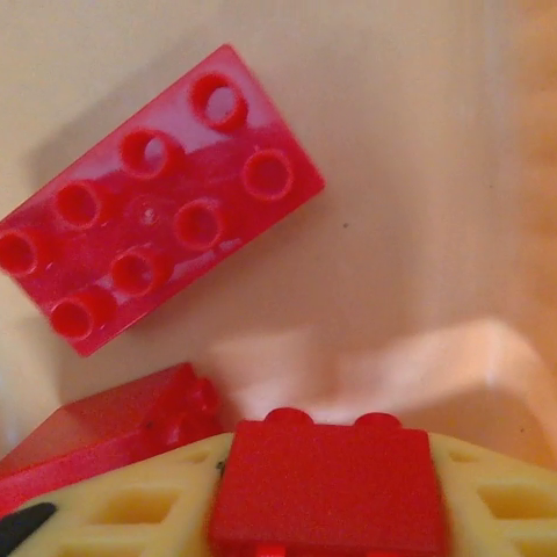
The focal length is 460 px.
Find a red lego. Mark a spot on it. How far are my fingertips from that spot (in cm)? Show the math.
Where the fingertips would meet: at (330, 455), depth ≈ 9.3 cm
Red lego: at (204, 168), depth ≈ 8.6 cm
Forward = object depth - fingertip depth = 8.6 - 9.3 = -0.7 cm
Right of the fingertips ≈ -2.4 cm
Down from the fingertips ≈ -5.7 cm
Total distance = sqrt(forward^2 + right^2 + down^2) = sqrt((-0.7)^2 + (-2.4)^2 + (-5.7)^2) = 6.2 cm
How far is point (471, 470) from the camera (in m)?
0.072
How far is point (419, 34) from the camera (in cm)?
9.9
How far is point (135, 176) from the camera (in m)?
0.086
